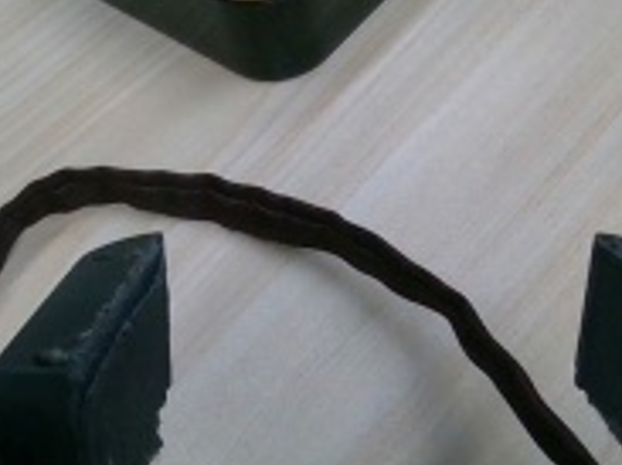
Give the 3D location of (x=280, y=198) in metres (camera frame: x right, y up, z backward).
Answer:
(-0.008, 0.009, -0.189)

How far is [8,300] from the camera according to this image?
18.7cm

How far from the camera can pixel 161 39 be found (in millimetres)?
228

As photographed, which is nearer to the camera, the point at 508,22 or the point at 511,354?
the point at 511,354

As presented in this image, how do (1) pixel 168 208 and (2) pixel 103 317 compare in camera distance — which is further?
(1) pixel 168 208

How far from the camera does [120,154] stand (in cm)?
20.7

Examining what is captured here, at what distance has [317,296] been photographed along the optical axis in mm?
178

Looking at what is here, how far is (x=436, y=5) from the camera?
22.3cm

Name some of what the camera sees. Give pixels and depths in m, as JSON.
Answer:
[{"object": "strap", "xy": [307, 229], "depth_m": 0.183}, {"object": "tray", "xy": [273, 22], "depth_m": 0.194}]

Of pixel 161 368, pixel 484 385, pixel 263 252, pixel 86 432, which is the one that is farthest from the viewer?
pixel 263 252

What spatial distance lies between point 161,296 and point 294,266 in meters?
0.089

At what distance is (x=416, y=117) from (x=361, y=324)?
0.063m

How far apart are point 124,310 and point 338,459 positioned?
0.090 m

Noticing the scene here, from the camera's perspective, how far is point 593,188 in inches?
7.23

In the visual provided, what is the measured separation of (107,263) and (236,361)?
8.5 centimetres

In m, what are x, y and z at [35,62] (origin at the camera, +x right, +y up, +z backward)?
(-0.086, 0.053, -0.230)

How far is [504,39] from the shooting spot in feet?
0.697

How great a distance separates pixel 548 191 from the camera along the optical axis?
18.5 centimetres
